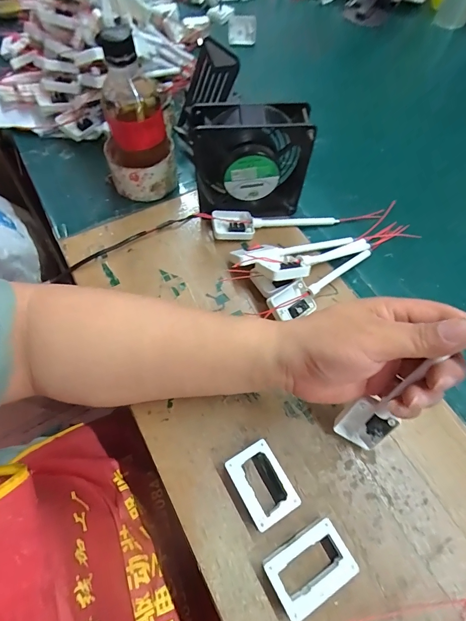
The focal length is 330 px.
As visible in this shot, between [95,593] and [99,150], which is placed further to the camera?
[99,150]

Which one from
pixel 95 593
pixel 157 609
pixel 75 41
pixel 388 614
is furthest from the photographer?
pixel 75 41

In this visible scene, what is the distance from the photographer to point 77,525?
29.5 cm

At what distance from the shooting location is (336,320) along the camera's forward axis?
226mm

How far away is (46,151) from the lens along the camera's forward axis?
17.64 inches

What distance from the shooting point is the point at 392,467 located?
286 mm

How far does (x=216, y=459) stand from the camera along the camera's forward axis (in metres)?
0.288

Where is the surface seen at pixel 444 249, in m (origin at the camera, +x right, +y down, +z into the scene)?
(0.259, -0.074, 0.403)

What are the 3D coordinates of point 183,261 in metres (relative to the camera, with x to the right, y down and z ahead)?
(-0.057, -0.056, 0.380)

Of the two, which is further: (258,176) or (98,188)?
(98,188)

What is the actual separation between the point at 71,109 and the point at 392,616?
631 mm

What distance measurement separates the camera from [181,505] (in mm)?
271

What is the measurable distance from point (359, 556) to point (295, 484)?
0.223 ft

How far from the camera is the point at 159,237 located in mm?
393

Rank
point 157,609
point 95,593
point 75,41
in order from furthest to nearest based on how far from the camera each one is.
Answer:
point 75,41 → point 157,609 → point 95,593

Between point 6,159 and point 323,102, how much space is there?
55.9 cm

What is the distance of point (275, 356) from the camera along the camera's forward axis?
0.791 feet

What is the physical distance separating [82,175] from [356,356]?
1.391 feet

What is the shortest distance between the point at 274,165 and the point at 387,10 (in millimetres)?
605

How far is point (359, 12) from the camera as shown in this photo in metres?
0.635

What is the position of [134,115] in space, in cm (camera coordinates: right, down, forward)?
(-10.1, -20.0, 33.7)

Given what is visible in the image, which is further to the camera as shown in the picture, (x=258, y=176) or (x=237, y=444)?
(x=258, y=176)

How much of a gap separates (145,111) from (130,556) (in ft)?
1.435
